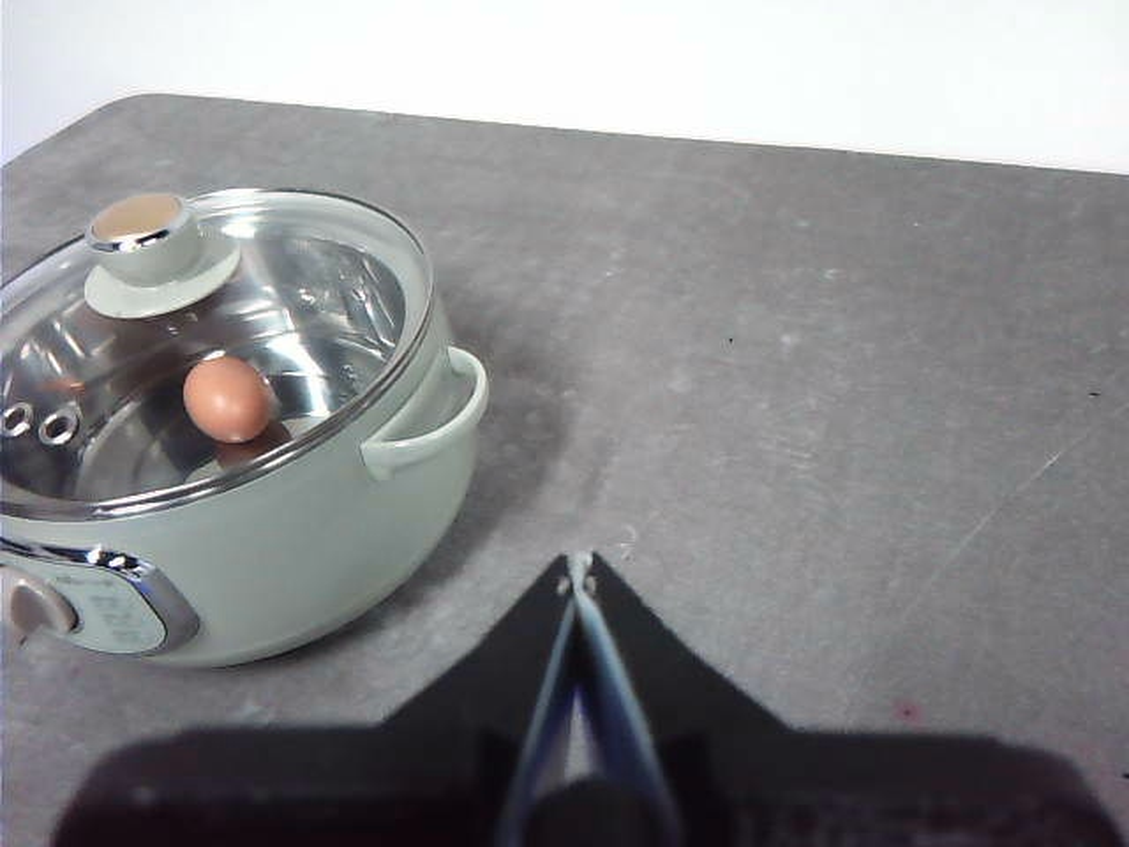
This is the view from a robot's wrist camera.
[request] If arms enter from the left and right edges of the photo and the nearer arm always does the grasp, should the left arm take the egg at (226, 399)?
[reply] Yes.
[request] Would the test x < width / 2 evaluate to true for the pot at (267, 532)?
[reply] Yes.
